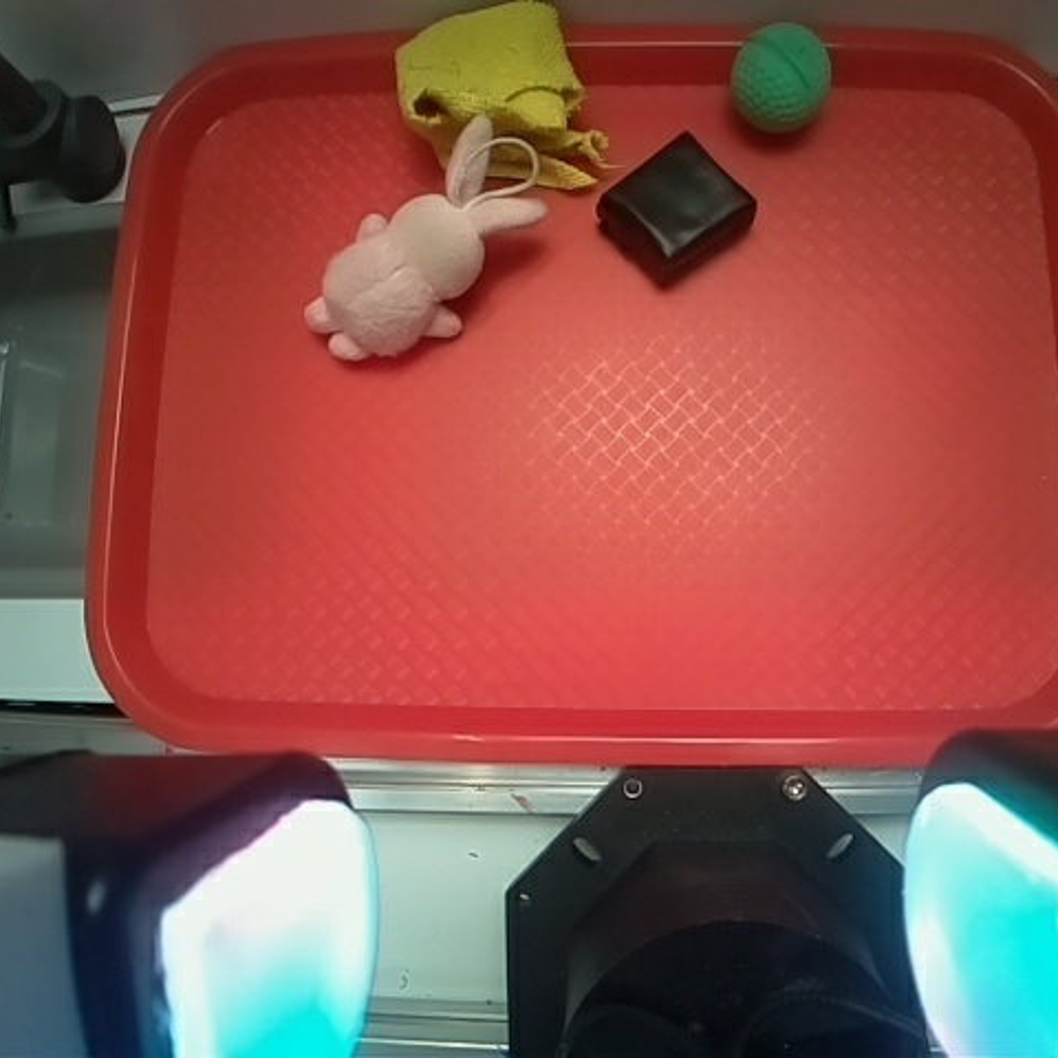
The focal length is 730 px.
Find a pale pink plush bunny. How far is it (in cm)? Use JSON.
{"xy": [402, 272], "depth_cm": 27.0}
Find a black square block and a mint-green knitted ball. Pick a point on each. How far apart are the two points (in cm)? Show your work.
Black square block: pixel (679, 203), depth ≈ 28.4 cm
Mint-green knitted ball: pixel (781, 73), depth ≈ 27.8 cm
Offset in the image plane ≈ 6.6 cm
Depth offset = 28.4 - 27.8 = 0.6 cm
Straight-line distance = √(offset in the image plane² + depth offset²) = √(6.6² + 0.6²) = 6.6 cm
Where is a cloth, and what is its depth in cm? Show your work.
Location: (490, 78)
Opposite edges: (427, 138), (579, 79)
Span in pixels = √((579 - 427)² + (138 - 79)²) = 163 px
Real span ≈ 6.6 cm
Distance = focal length · real span / span in pixels = 730 · 6.6 / 163 = 29.6 cm
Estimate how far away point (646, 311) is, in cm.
29.8
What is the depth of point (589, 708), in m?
0.282
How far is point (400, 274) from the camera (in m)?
0.270
